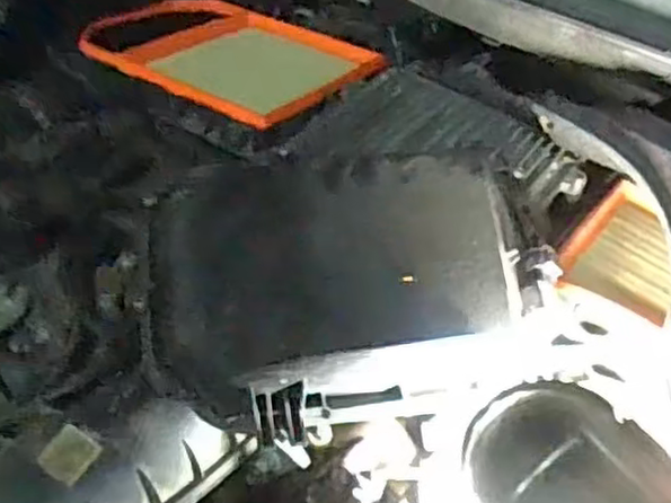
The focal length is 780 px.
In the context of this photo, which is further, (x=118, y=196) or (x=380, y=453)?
(x=118, y=196)

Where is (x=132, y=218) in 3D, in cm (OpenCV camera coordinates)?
(-13.5, -2.2, 52.0)

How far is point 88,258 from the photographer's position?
0.493 meters

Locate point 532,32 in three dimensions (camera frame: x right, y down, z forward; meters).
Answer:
(0.140, -0.155, 0.556)

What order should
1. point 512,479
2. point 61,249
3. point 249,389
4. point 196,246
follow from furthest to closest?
point 61,249
point 196,246
point 249,389
point 512,479

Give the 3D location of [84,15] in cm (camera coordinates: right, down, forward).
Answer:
(-23.1, -21.7, 72.2)

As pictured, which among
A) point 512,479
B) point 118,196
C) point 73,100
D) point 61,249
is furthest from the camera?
point 73,100

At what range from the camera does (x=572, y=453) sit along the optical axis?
1.078ft

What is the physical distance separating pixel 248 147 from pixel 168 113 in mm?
79

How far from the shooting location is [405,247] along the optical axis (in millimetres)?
456

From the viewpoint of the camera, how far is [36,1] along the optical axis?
0.694m

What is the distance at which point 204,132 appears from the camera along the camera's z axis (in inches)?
24.42

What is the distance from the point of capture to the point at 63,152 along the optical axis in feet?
1.951

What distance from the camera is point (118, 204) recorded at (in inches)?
21.17

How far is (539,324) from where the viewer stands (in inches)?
16.74

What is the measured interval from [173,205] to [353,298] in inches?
5.29

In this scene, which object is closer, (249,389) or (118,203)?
(249,389)

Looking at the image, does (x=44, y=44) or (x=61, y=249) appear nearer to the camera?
(x=61, y=249)

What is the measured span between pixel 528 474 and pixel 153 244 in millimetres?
250

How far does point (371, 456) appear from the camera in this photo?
43.1 centimetres

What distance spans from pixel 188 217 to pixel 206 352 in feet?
0.344

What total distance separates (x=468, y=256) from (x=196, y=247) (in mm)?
156

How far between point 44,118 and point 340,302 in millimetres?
337
